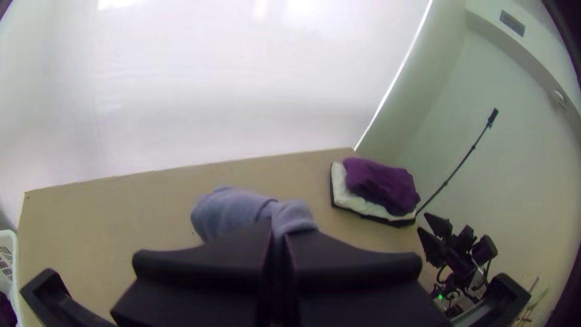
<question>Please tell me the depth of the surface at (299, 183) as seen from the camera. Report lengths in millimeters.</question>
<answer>610 mm</answer>
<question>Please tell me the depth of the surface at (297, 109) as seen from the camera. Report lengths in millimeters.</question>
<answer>751 mm</answer>
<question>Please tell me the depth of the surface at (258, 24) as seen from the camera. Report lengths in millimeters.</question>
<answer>458 mm</answer>
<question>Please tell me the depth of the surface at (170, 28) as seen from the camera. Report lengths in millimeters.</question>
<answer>358 mm</answer>
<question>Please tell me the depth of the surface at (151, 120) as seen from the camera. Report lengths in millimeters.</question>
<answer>490 mm</answer>
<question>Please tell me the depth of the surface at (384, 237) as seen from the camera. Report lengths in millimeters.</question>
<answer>538 mm</answer>
